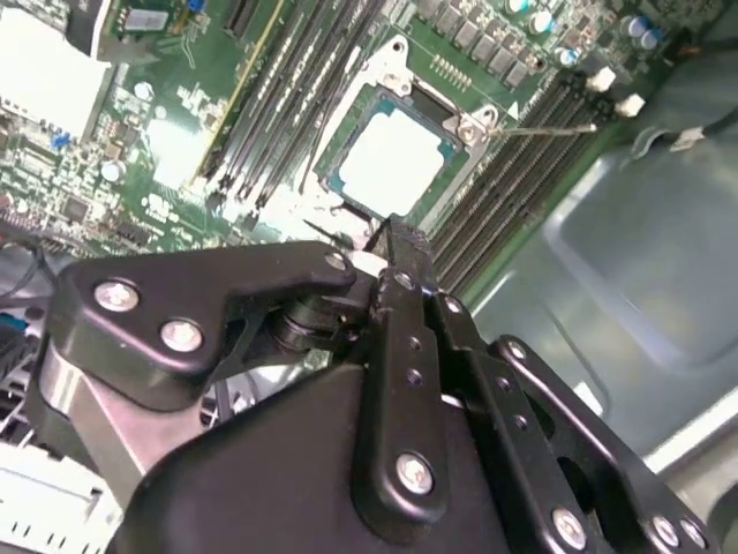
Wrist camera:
Quick one: the surface at [475, 336] or the surface at [112, 240], which is farther out from the camera?
surface at [112, 240]
Taking the surface at [223, 450] as the closer one, how much farther is the surface at [612, 329]? (in centimetres) Number only.
12.1
How far off is the surface at [254, 224] from whoever took this picture? (in centimetres) Number only.
25.7
